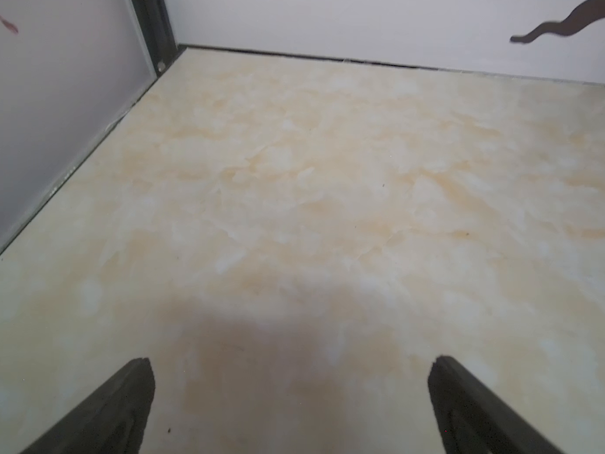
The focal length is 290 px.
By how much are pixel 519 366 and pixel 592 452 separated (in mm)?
38

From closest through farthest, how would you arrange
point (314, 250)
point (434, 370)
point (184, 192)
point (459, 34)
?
point (434, 370)
point (314, 250)
point (184, 192)
point (459, 34)

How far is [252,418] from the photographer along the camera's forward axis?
14.9 cm

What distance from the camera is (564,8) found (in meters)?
0.33

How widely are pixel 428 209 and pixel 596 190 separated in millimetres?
144

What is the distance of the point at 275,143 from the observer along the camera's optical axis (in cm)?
27.1

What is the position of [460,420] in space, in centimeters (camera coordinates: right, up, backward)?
(4.3, -4.9, -8.6)

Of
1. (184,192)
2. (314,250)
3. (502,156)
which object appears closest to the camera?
(314,250)

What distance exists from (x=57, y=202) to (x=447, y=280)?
29.1 cm

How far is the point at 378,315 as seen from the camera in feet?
0.60

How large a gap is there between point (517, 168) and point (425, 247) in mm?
129

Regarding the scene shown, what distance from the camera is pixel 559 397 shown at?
0.16m

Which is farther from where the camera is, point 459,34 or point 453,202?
point 459,34

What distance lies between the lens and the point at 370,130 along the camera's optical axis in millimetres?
287

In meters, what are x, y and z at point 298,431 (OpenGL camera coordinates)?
(-0.002, -0.092, -0.147)

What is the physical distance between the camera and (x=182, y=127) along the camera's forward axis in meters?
0.28

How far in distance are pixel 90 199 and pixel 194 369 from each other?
157 millimetres

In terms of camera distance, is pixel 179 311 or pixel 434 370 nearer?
pixel 434 370

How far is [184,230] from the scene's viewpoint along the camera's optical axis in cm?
21.0

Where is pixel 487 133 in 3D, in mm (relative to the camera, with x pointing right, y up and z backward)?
(179, 86, -291)

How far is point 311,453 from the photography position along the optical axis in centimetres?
14.3

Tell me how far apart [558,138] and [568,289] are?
0.17m

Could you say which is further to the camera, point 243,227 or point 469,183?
point 469,183
